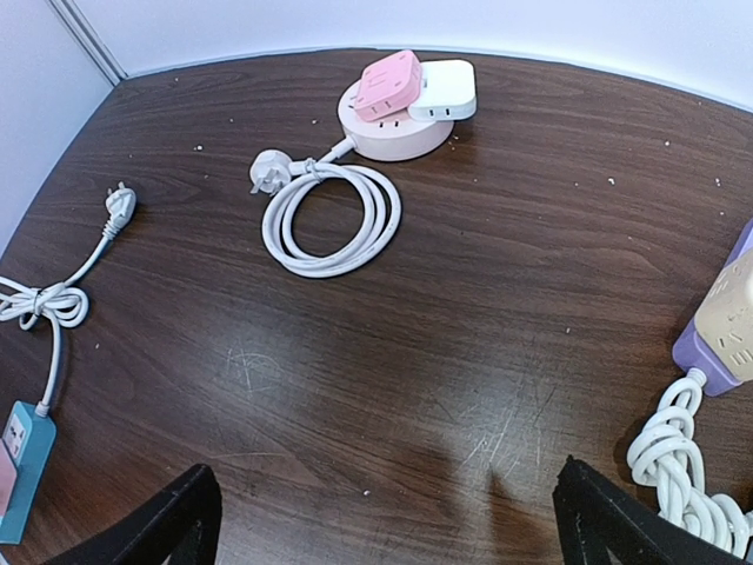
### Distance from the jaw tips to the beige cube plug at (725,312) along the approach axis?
It's 73 mm.

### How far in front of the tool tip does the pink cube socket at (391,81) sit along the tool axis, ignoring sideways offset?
Close to 268 mm.

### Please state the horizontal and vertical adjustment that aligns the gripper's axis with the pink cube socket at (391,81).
The gripper should go 5 mm right and 115 mm up.

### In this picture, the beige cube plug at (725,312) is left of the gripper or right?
Right, as far as I can tell.

